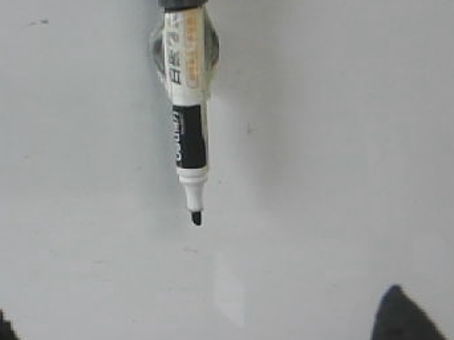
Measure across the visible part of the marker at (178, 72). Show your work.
True span: about 1.9 cm
Opposite edges: (162, 73), (208, 72)
Span in the image = sqrt((208 - 162)^2 + (73 - 72)^2) = 46 px
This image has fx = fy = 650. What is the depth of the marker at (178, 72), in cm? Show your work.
Distance from the camera = focal length * true span / span in the image = 650 * 1.9 / 46 = 26.8 cm
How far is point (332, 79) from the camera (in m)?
0.30
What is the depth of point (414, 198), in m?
0.33
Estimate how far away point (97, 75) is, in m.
0.29
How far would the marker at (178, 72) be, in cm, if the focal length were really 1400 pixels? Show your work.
Distance from the camera = focal length * true span / span in the image = 1400 * 1.9 / 46 = 57.8 cm
